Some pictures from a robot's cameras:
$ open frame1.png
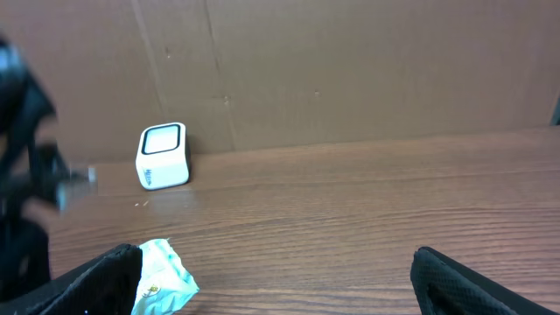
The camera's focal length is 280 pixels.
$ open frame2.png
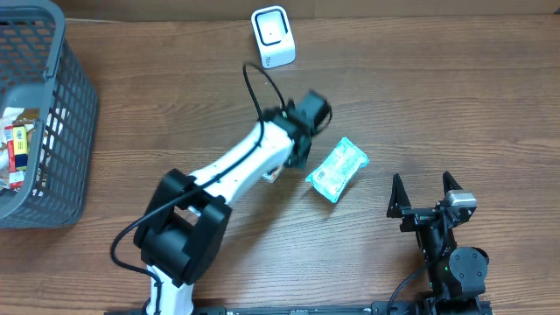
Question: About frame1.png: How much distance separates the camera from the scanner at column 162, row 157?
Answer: approx. 514 mm

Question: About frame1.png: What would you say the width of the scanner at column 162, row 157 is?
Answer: approx. 93 mm

